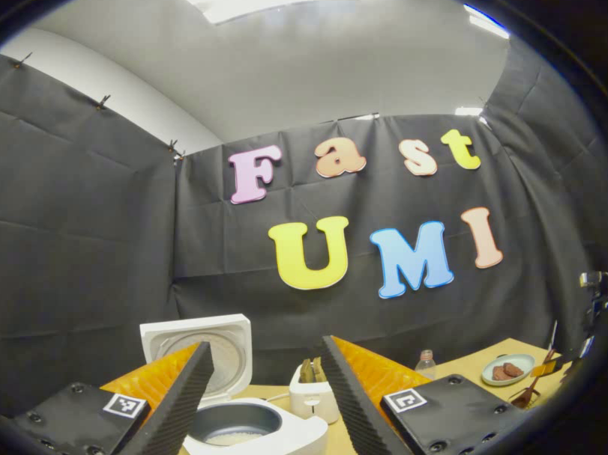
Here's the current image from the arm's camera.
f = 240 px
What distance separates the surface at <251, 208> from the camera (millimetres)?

Depth: 1111 millimetres.

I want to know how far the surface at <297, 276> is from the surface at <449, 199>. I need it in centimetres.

That's roughly 80.6 centimetres.

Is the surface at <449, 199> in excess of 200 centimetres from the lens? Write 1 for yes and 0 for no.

0

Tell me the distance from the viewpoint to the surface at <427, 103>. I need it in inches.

85.9 inches or so.

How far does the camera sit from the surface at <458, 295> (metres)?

That's 0.824 metres.

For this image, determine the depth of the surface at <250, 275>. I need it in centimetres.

99.7 centimetres or so.

